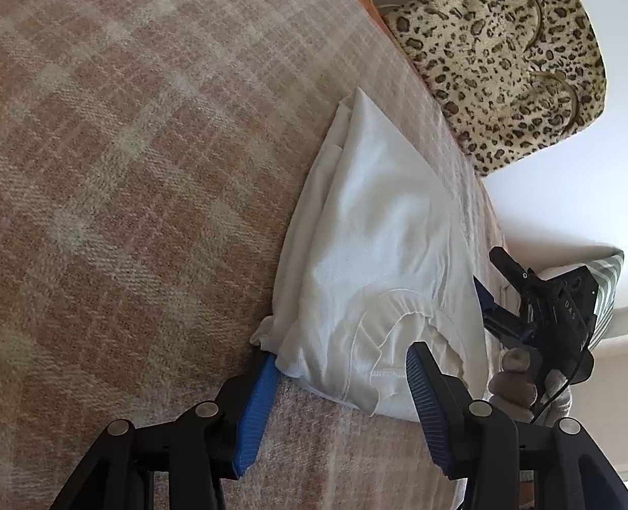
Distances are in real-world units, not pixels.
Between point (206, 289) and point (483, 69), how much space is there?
513 millimetres

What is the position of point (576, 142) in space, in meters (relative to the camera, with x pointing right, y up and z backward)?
(0.541, 0.247, -0.452)

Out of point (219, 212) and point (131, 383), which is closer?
point (131, 383)

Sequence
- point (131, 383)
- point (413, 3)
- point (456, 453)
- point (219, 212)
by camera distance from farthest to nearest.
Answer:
point (413, 3) > point (219, 212) > point (131, 383) > point (456, 453)

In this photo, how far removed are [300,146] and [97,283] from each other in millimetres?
120

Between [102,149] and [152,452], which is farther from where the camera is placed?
[102,149]

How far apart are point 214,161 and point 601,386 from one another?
65.63 inches

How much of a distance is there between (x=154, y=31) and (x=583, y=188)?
2.739 feet

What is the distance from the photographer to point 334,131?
179mm

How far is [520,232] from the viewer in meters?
0.716

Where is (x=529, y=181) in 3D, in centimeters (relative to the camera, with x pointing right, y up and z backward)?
(48.5, 17.5, -57.7)

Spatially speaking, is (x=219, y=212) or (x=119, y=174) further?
(x=219, y=212)

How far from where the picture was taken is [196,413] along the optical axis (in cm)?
7.5

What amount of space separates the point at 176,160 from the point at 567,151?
2.342ft

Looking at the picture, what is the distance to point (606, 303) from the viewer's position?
67.8 cm

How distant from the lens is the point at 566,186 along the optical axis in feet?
1.798

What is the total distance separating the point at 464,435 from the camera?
0.206ft

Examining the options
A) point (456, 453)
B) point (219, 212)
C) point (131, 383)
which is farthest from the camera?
point (219, 212)

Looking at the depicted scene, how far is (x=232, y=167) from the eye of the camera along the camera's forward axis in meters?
0.127

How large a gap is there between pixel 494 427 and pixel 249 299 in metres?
0.097

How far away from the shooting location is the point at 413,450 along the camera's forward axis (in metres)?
0.185

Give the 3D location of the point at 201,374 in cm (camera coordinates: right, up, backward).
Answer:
(-4.1, -4.2, -10.0)

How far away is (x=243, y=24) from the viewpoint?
5.82 inches
